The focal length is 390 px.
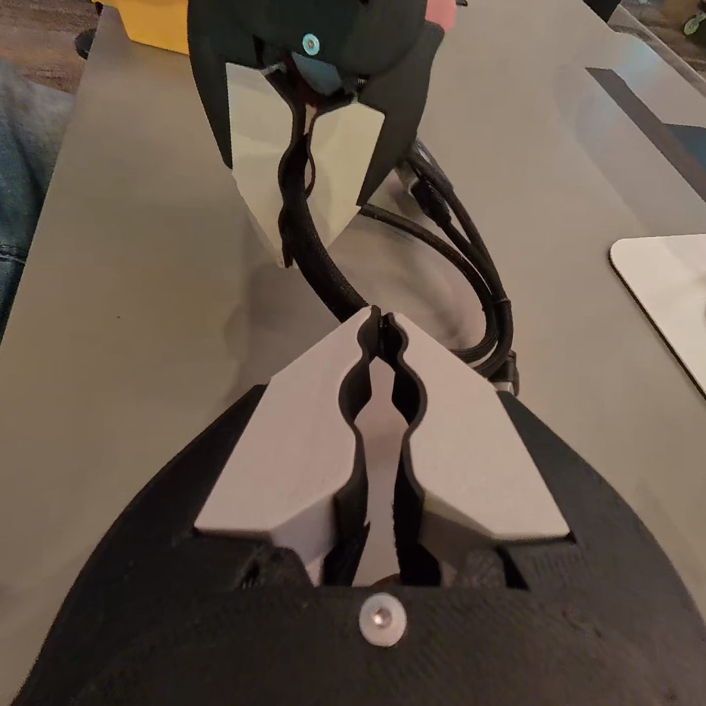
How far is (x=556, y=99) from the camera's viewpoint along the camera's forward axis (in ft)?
1.466

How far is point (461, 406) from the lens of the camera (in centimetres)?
8.8

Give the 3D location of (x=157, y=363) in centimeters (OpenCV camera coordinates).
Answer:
(-10.2, 0.5, 21.5)

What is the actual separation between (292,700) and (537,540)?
42mm

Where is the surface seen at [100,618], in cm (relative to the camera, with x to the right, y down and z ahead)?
(-3.4, 3.6, 5.6)

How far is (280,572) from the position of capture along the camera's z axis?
0.192 feet

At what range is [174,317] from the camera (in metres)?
0.231

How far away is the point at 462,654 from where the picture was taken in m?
0.046

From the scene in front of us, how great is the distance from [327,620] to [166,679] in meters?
0.019

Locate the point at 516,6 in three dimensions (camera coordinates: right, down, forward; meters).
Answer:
(0.262, -0.549, 0.597)

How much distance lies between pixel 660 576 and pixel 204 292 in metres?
0.241

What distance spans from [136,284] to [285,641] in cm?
23.7

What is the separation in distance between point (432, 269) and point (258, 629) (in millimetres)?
256

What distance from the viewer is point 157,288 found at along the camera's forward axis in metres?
0.240

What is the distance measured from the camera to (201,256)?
0.257m

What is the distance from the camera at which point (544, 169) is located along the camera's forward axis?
1.198 ft

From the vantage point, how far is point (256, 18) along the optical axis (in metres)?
0.138
